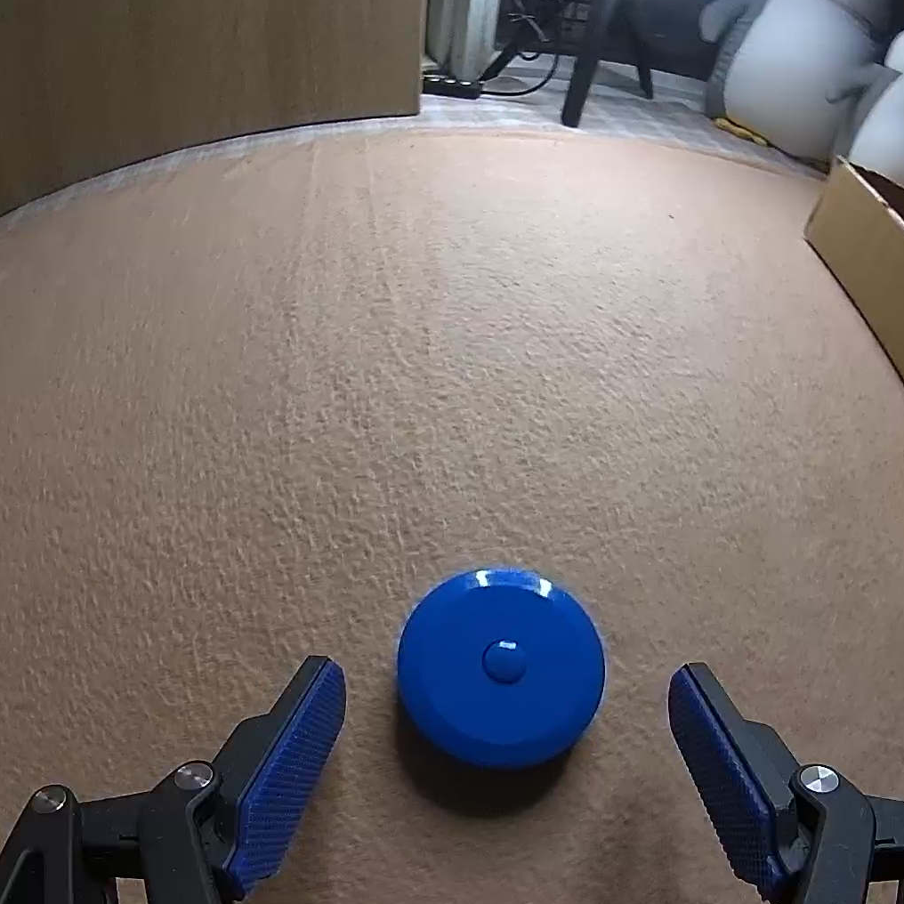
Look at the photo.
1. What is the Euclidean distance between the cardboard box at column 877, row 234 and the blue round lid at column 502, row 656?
11.7 in
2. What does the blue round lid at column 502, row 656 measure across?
1.9 in
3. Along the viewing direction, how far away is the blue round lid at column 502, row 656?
4.7 in
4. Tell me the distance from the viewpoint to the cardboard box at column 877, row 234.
8.7 in
